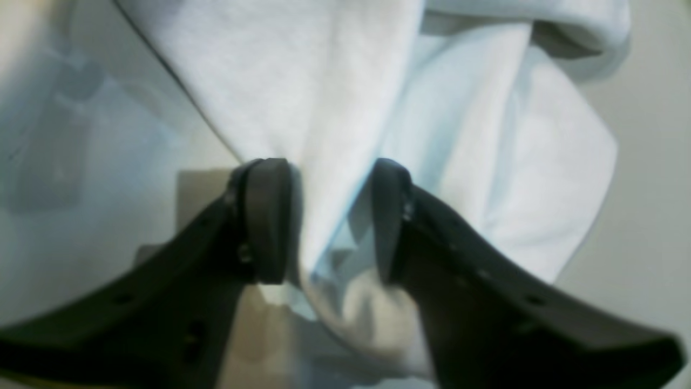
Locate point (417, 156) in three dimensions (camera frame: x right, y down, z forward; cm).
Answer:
(2.9, -1.5, 11.9)

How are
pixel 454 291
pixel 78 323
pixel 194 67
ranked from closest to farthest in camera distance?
pixel 78 323, pixel 454 291, pixel 194 67

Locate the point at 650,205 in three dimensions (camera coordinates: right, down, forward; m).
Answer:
(0.133, 0.004, 0.127)

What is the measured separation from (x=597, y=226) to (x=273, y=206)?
0.14 meters

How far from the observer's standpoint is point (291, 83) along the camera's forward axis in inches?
4.97

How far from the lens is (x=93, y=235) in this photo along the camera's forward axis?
126 millimetres

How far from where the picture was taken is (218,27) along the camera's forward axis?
0.13 meters

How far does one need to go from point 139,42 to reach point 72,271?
10.4 cm

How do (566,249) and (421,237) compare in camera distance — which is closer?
(421,237)

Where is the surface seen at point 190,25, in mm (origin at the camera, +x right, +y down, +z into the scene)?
(-66, -72, 125)

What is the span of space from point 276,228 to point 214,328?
0.099 ft

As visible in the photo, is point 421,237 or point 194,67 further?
point 194,67

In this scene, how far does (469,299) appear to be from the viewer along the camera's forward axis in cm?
6.2

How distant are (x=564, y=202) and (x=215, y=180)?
0.15 m

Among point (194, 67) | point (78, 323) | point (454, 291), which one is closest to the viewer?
point (78, 323)

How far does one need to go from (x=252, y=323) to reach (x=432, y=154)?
0.10 metres

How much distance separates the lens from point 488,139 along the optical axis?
11.4 cm

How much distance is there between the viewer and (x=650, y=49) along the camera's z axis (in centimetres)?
12.9

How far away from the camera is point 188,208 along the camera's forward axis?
0.424 ft

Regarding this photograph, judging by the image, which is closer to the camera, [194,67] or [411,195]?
[411,195]

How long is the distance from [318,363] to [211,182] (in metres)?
0.09

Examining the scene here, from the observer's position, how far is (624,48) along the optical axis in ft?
0.43

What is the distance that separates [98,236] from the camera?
0.415 feet
